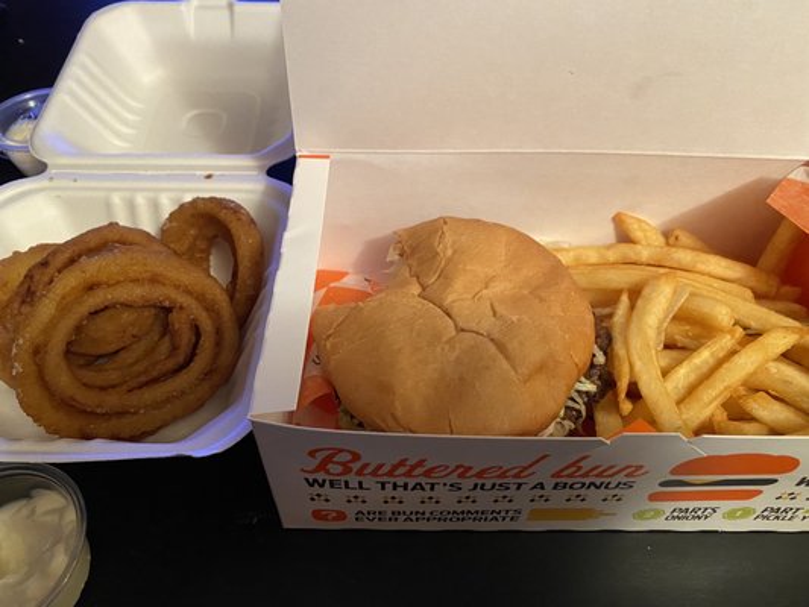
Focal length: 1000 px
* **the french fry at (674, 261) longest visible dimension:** 89 mm
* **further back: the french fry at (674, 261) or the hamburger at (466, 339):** the french fry
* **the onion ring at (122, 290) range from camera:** 377 mm
